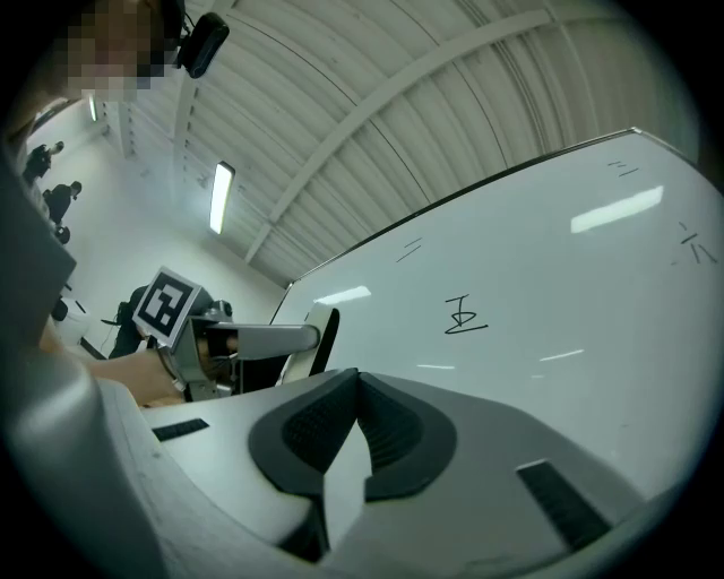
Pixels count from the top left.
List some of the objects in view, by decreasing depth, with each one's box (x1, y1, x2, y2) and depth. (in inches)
fluorescent ceiling light: [209, 162, 234, 234], 43.5 in
fluorescent ceiling light: [313, 286, 371, 305], 13.4 in

